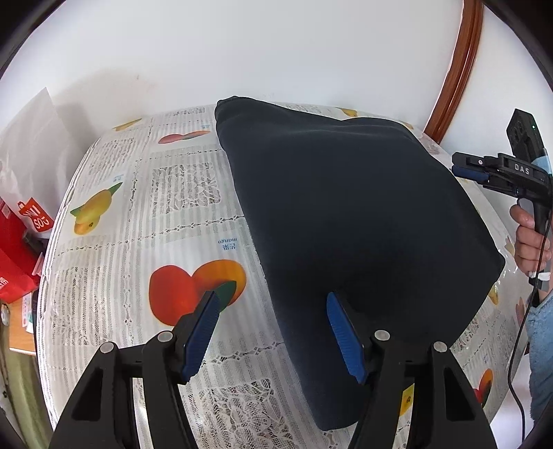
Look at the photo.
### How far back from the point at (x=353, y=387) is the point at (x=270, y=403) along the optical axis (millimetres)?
27 millimetres

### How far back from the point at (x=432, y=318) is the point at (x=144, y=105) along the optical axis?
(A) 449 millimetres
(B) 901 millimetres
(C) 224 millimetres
C

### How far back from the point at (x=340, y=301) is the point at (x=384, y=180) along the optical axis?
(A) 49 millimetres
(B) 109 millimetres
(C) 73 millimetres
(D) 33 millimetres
A

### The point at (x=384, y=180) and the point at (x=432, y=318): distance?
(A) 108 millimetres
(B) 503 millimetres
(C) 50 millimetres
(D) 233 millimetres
A

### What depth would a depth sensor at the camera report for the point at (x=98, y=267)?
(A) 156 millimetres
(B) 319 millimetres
A

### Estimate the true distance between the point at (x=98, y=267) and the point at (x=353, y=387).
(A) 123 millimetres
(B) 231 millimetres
B

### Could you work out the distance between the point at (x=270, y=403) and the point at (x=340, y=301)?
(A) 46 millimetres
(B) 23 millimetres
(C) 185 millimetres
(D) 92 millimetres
D

